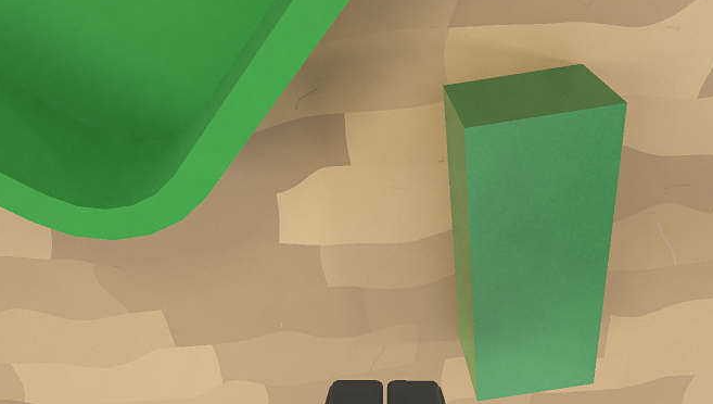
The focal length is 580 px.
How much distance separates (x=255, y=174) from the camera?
158mm

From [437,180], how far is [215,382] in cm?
10.5

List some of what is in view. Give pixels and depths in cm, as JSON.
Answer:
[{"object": "block", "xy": [532, 224], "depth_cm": 14.1}]

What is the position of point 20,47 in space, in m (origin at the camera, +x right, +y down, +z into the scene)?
(-0.076, -0.035, 0.134)

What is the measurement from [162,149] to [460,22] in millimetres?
78

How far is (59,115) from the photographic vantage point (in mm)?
140

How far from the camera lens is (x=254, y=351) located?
193 mm

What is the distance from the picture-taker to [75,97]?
140 mm

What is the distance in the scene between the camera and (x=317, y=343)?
19.3 cm

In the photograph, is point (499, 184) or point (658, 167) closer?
point (499, 184)

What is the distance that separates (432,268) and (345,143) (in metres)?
0.05

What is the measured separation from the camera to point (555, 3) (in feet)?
0.46

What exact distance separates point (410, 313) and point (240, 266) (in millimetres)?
57

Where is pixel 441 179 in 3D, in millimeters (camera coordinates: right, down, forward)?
(24, -6, 162)

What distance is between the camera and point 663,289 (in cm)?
19.0

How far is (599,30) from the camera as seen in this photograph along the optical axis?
14.3 cm
